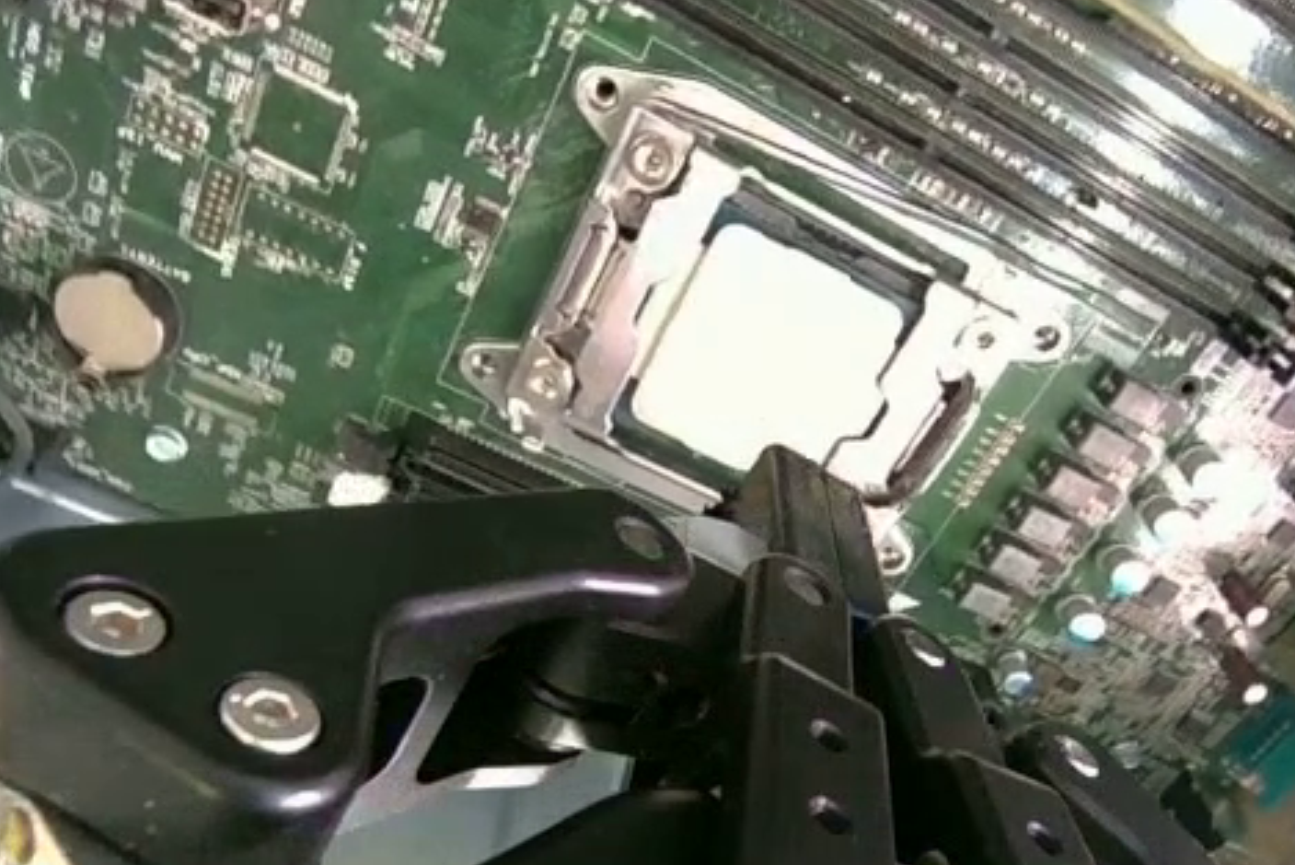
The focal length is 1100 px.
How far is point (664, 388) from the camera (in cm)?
20.8
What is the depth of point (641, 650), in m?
0.109
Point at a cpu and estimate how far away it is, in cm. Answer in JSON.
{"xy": [771, 344], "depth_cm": 20.3}
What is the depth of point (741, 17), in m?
0.179
